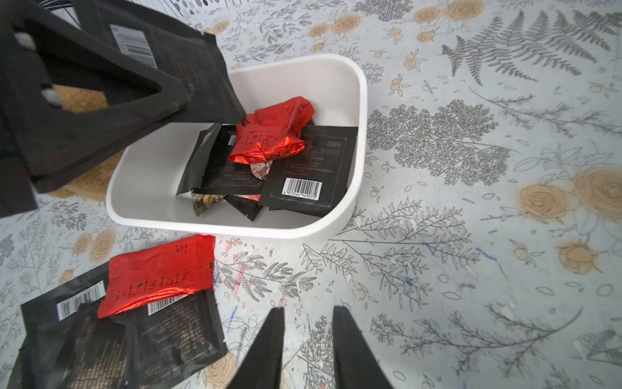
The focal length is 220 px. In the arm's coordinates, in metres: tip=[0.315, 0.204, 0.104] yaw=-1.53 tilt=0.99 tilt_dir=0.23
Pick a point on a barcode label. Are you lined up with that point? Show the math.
Barcode label: at (299, 188)
Spot straight below the gripper: (341, 321)
Gap right in the picture ≈ -0.026 m
Gap up in the picture ≈ 0.098 m
Picture right, in the arm's axes = (cos(yaw), sin(yaw)) = (cos(-1.53), sin(-1.53)) = (0.041, -0.999)
Picture up, in the arm's axes = (-sin(yaw), cos(yaw)) = (0.999, 0.041)
Move = gap right · picture right + gap up · picture up = -0.026 · (0.041, -0.999) + 0.098 · (0.999, 0.041) = (0.097, 0.030) m
Target = tip + move = (0.315, 0.204) + (0.097, 0.030) = (0.412, 0.234) m
Distance to move = √(0.097² + 0.030²) = 0.102 m
Lined up (within 0.02 m)? 0.102 ≥ 0.02, so no
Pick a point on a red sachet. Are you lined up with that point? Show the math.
Red sachet: at (167, 270)
Spot straight below the gripper: (341, 321)
Gap right in the picture ≈ -0.156 m
Gap up in the picture ≈ 0.037 m
Picture right, in the arm's axes = (cos(yaw), sin(yaw)) = (cos(-1.53), sin(-1.53)) = (0.041, -0.999)
Picture up, in the arm's axes = (-sin(yaw), cos(yaw)) = (0.999, 0.041)
Move = gap right · picture right + gap up · picture up = -0.156 · (0.041, -0.999) + 0.037 · (0.999, 0.041) = (0.031, 0.157) m
Target = tip + move = (0.315, 0.204) + (0.031, 0.157) = (0.346, 0.361) m
Distance to move = √(0.031² + 0.157²) = 0.160 m
Lined up (within 0.02 m)? 0.160 ≥ 0.02, so no
